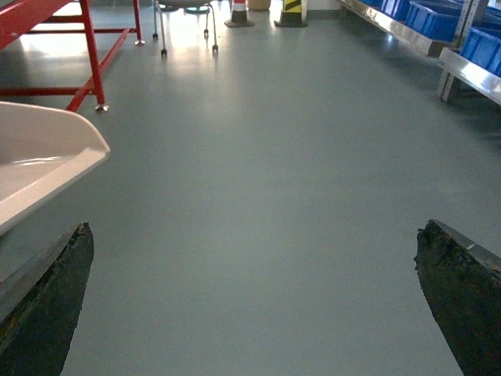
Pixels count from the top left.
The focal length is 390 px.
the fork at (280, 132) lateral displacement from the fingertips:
Fork not visible
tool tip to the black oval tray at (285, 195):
Not in this picture
